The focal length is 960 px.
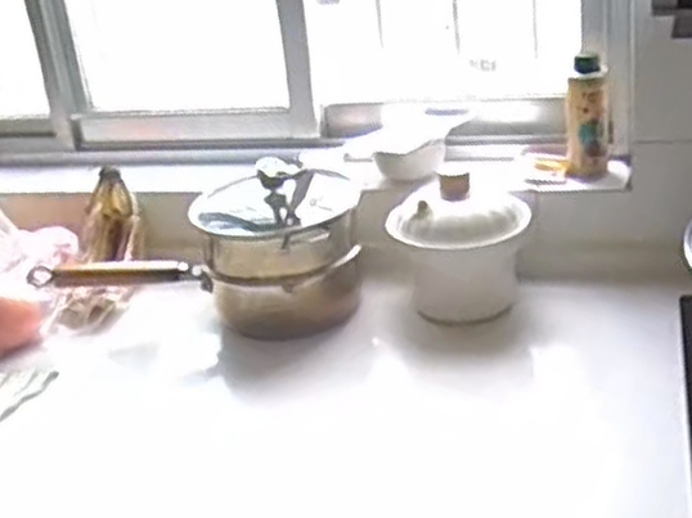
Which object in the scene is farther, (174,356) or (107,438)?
(174,356)

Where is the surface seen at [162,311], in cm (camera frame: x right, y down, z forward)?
(-26.1, 7.5, 139.4)

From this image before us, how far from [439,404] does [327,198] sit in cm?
31.6

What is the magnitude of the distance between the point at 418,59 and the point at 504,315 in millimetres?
460

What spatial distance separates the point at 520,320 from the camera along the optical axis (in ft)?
4.093

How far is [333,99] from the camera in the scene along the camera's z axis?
1.481 metres

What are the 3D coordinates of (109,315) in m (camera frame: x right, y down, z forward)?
(-0.324, 0.077, 1.349)

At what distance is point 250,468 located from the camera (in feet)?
4.223

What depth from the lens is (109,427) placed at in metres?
1.234

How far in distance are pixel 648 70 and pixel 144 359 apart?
2.641 feet

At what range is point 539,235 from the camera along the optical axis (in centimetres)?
128.8

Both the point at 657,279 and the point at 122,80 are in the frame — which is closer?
the point at 657,279

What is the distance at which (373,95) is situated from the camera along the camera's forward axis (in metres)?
1.494

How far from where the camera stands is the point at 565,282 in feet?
4.180

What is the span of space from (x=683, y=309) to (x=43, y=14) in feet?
3.458

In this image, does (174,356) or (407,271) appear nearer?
(407,271)

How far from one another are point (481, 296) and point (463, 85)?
39.4cm

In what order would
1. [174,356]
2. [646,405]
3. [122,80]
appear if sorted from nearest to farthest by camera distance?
[646,405], [174,356], [122,80]

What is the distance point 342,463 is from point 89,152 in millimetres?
707

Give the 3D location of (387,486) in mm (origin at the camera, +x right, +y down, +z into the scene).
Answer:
(56, 301, 1282)

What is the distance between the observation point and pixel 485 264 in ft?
4.030

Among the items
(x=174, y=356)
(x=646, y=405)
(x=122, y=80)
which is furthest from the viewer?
(x=122, y=80)

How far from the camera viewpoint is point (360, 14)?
56.75 inches
